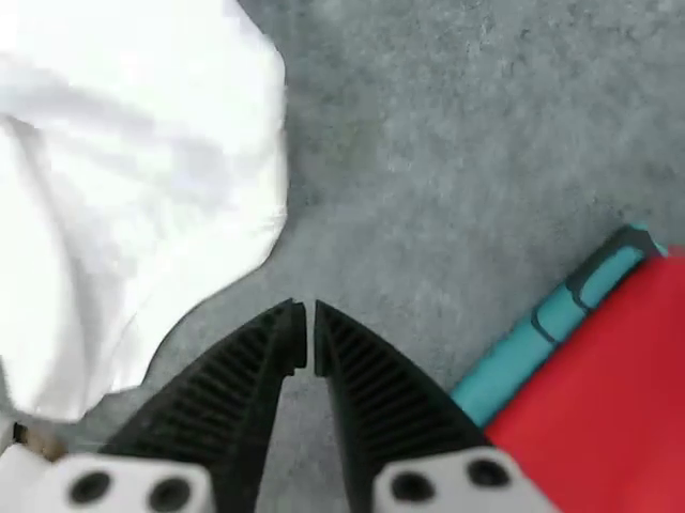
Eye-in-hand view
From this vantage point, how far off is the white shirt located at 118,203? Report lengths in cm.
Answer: 20.5 cm
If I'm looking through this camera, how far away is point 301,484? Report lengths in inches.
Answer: 10.8 in
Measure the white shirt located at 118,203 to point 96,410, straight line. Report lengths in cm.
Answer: 11.3 cm
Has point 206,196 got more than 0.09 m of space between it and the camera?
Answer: Yes
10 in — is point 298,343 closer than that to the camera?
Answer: Yes
